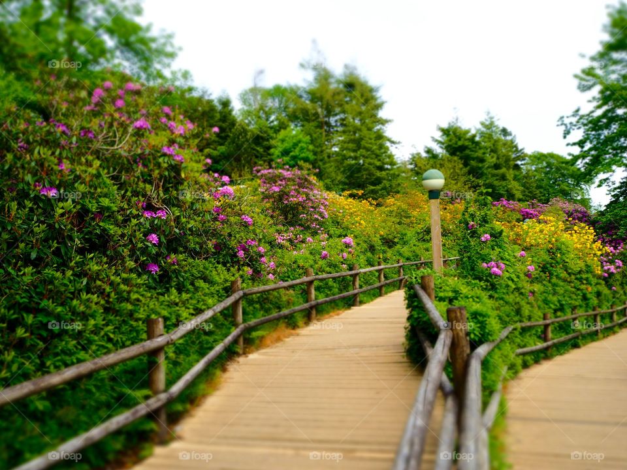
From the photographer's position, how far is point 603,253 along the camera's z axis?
14.3 metres

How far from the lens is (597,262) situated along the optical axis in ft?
41.4

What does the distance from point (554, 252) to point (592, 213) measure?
33.8 ft

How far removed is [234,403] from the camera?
14.8 ft

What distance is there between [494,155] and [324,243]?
22.2m

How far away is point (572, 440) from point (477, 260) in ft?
16.7

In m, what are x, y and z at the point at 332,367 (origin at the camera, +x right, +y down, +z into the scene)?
(0.22, 1.52, 5.54)

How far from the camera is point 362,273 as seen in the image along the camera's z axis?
41.7 ft

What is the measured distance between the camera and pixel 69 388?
13.6 feet

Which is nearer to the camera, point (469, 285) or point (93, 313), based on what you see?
point (93, 313)

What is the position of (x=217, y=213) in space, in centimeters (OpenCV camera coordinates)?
(-155, -34, 775)

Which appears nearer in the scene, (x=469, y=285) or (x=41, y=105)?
(x=41, y=105)

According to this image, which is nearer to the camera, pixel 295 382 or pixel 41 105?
pixel 295 382

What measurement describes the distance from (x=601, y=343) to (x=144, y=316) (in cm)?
1079

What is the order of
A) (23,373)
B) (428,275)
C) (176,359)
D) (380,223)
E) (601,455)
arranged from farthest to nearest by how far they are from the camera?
(380,223)
(428,275)
(176,359)
(23,373)
(601,455)

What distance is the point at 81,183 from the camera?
222 inches

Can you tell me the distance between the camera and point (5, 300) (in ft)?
15.3

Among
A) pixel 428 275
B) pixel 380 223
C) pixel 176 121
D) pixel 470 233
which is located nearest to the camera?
pixel 428 275

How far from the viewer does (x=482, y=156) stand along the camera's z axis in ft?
98.8

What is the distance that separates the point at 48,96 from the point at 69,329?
3188mm

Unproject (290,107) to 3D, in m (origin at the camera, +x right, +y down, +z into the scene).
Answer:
(-1.62, -9.17, 34.62)

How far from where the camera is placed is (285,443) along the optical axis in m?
3.58

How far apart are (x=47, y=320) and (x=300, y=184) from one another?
31.8 ft
